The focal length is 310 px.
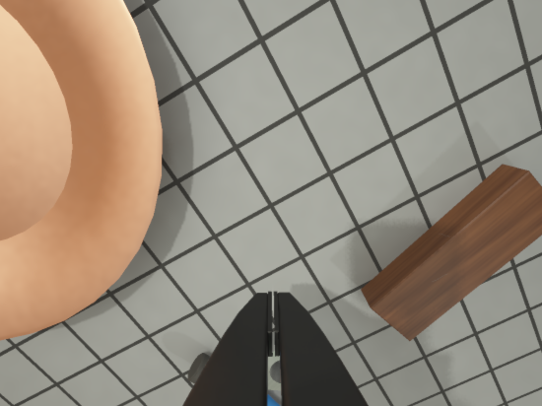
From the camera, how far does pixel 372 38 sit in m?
0.153

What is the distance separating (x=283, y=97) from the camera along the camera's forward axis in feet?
0.528

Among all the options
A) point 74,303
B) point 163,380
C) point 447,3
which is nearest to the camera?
point 447,3

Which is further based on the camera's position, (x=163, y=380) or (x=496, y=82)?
(x=163, y=380)

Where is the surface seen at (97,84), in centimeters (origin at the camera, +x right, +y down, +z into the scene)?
(-8.0, -5.5, 14.7)

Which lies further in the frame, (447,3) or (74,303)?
(74,303)

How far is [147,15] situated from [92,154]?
7.2 centimetres

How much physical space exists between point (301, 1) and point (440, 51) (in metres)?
0.074

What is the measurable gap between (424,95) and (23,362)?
296mm

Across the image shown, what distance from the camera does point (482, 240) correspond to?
16.6cm

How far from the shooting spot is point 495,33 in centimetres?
15.4

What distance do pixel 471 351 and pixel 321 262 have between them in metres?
0.132

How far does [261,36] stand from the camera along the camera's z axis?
5.99 inches

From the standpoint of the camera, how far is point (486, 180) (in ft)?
0.571

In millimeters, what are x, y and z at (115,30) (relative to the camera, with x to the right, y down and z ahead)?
(-64, -72, 132)

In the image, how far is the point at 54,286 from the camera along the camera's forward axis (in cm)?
17.3

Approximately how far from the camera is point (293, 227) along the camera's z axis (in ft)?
0.601
